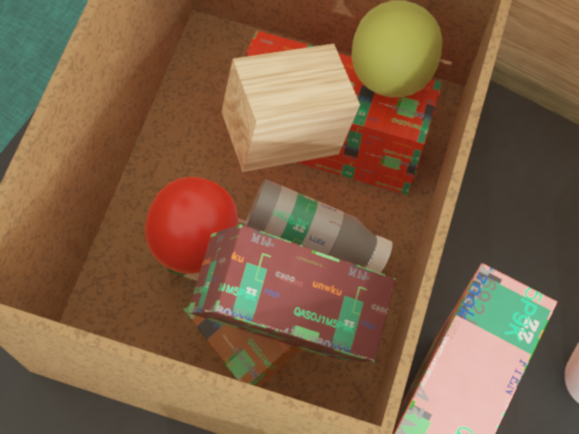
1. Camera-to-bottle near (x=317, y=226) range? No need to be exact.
76 centimeters
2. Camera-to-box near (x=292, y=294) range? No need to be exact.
64 centimeters
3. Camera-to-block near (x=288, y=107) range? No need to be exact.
70 centimeters
